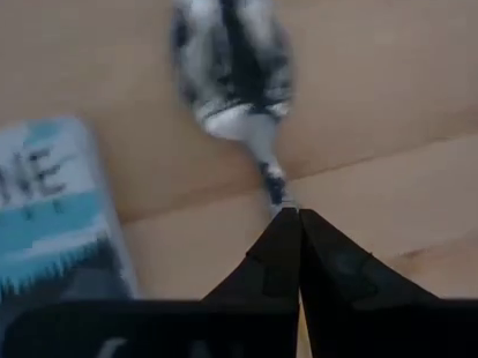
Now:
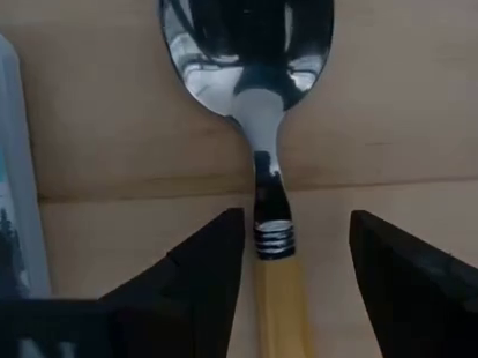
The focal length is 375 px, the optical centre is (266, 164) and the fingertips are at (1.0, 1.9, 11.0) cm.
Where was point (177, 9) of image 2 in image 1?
[189, 81]
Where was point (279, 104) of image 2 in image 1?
[270, 122]
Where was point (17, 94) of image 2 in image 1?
[98, 155]
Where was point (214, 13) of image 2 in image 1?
[215, 76]
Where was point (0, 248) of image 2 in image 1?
[106, 257]
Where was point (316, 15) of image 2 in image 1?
[279, 61]
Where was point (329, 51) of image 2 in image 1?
[296, 80]
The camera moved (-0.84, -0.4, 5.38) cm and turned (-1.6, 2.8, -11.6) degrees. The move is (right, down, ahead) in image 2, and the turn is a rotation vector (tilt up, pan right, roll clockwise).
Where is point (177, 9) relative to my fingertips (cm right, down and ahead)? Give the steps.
Match in image 1: (189, 81)
Lens distortion: small
With the camera's turn undone = (189, 81) rotated by (1.6, -2.8, 11.6) degrees = (189, 53)
Shift in y = 53 - 9 = 44 px
Pixels from centre = 53 - 164 = -111 px
Depth = (focal length * move down - pixels from centre * move ahead) / shift = (375 * (-0.4) - (-111) * 5.38) / 44 = (-150 - (-597.18)) / 44 = 447.18 / 44 = 10.2 cm
Right of the camera = (x - centre x) * depth / focal length = (177 - 266) * 10.2 / 375 = -2.4 cm
Down from the camera = (y - centre y) * depth / focal length = (9 - 164) * 10.2 / 375 = -4.2 cm
From the fingertips = (right, down, depth) - fingertips = (-2.4, -4.2, 10.2) - (1.0, 1.9, 11.0) = (-3.4, -6.1, -0.8) cm
Would the fingertips close on that exact spot? no
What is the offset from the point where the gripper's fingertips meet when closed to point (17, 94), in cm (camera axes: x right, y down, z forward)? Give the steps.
Match in image 1: (98, 155)
Lens distortion: small
With the camera's turn undone = (98, 155) rotated by (1.6, -2.8, 11.6) degrees = (82, 108)
Shift in x = 82 - 17 = 65 px
Pixels from centre = 82 - 266 = -184 px
Depth = (focal length * move right - pixels from centre * move ahead) / shift = (375 * (-0.84) - (-184) * 5.38) / 65 = (-315 - (-989.92)) / 65 = 674.92 / 65 = 10.4 cm
Right of the camera = (x - centre x) * depth / focal length = (17 - 266) * 10.4 / 375 = -6.9 cm
Down from the camera = (y - centre y) * depth / focal length = (94 - 164) * 10.4 / 375 = -1.9 cm
From the fingertips = (right, down, depth) - fingertips = (-6.9, -1.9, 10.4) - (1.0, 1.9, 11.0) = (-7.9, -3.8, -0.6) cm
Would the fingertips close on that exact spot? no
